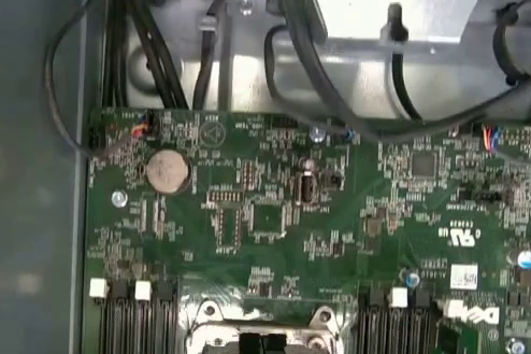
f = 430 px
The coin battery is approximately 2.1 centimeters in width.
Straight-line distance, the coin battery seen at (167, 170) to the green motherboard seen at (262, 216): 5.1 centimeters.
